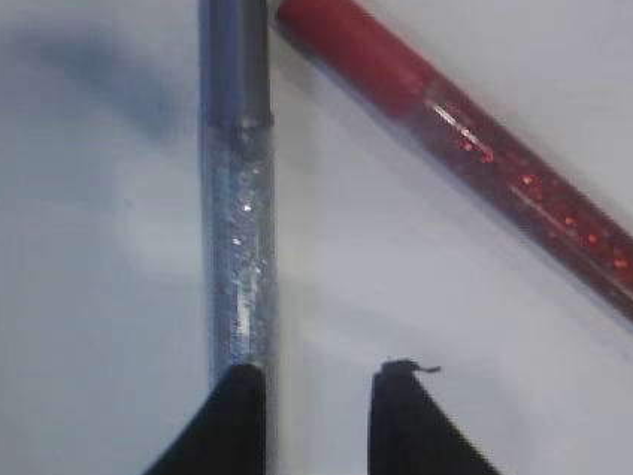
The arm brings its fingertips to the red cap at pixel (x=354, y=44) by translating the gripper one centimetre to the right, five centimetres up and five centimetres forward.
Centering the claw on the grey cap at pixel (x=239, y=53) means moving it two centimetres to the left and five centimetres up.
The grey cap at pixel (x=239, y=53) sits fifteen centimetres from the camera.
